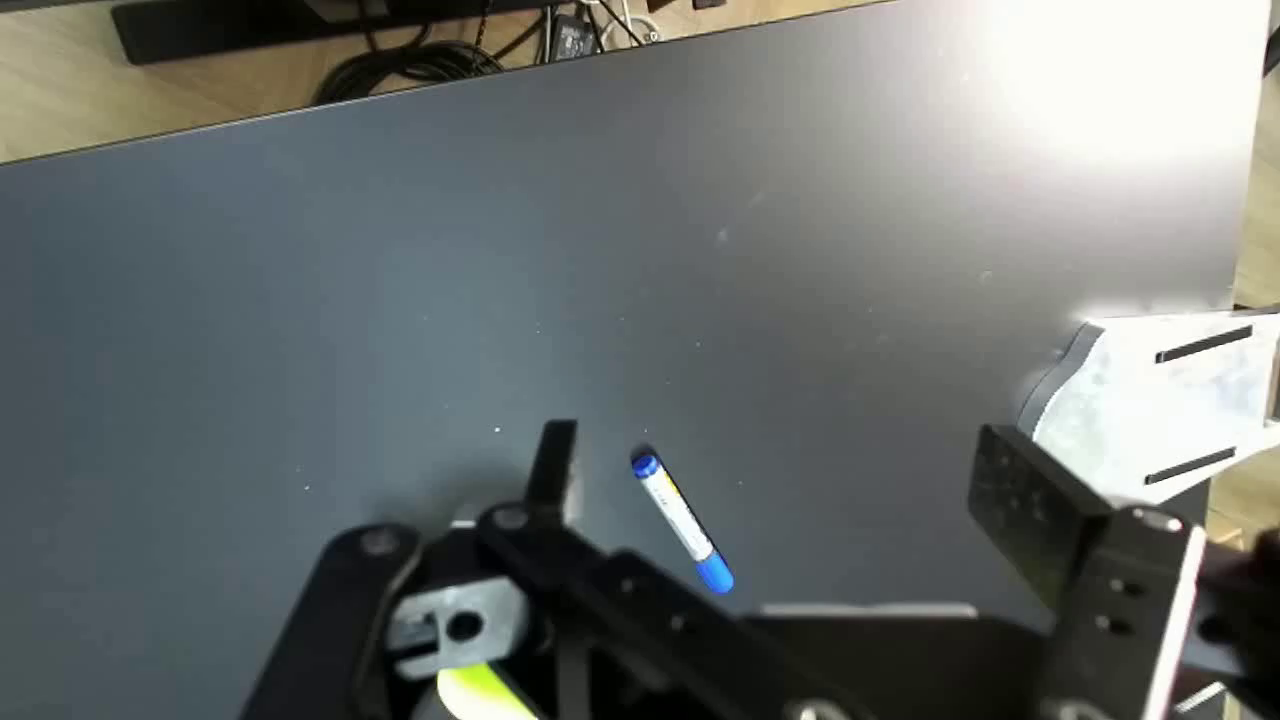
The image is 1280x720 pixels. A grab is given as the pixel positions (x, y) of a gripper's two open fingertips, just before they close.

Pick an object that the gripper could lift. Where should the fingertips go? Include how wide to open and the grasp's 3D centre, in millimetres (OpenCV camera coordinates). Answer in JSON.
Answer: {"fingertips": [[662, 537], [705, 509]], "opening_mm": 37, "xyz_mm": [29, 116, 533]}

